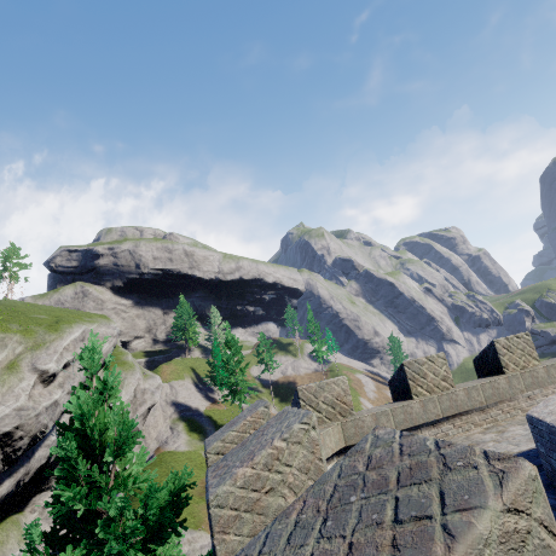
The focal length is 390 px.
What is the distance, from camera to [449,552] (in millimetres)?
1282

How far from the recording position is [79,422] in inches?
308

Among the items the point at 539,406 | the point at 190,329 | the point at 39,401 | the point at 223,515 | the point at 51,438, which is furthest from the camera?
the point at 190,329

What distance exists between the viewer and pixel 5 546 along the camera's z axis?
35.1 metres

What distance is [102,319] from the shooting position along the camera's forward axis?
4890 cm

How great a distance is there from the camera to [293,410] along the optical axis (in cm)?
493

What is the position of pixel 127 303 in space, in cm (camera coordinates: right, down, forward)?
(-3004, 517, 7950)

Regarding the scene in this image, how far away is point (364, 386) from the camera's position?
7727 centimetres

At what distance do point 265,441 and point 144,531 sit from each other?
426 cm

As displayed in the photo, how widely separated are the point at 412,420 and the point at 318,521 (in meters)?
8.62

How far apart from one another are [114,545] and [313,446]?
4617 millimetres

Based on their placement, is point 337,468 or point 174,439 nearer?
point 337,468

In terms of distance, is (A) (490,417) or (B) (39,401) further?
(B) (39,401)

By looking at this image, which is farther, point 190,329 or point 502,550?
point 190,329

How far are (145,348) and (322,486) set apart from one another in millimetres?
84168

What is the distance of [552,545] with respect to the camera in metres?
1.31

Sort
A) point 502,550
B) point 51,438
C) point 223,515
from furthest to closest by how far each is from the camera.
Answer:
point 51,438
point 223,515
point 502,550

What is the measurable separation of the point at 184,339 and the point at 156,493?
74490 mm

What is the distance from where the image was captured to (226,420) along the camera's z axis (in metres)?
61.5

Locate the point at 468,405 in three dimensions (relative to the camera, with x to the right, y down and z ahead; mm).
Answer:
(4974, 3316, 10050)

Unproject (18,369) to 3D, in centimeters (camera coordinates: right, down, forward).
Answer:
(-2243, 789, 3509)

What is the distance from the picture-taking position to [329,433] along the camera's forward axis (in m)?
8.87

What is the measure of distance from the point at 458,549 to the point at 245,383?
5764 centimetres
